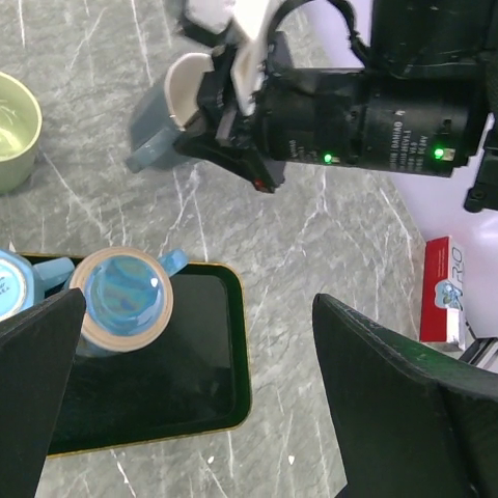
Q: Which gripper side, left or right, should face away from the glossy ceramic mug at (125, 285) for a sideways push, as the camera sees it?
A: Right.
Q: After a top-bottom mirror of this image, would the glossy ceramic mug sit in the left or right half?
A: Left.
